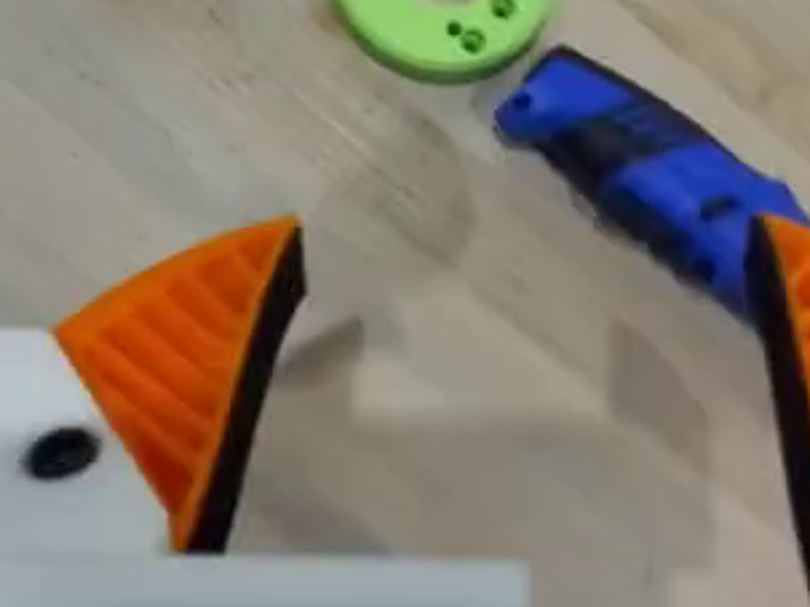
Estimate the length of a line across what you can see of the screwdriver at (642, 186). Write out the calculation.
Physical size: about 5.0 cm
Endpoints: (616, 226), (689, 120)
Apparent size = sqrt((689 - 616)^2 + (226 - 120)^2) = 129 px
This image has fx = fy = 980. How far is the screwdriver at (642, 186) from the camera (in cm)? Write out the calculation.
Distance from the camera = focal length * physical size / apparent size = 980 * 5.0 / 129 = 38.0 cm
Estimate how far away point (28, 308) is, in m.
0.351
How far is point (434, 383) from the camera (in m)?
0.374
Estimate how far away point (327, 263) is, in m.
0.374
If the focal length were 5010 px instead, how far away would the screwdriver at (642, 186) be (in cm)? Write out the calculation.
Distance from the camera = focal length * physical size / apparent size = 5010 * 5.0 / 129 = 194.2 cm
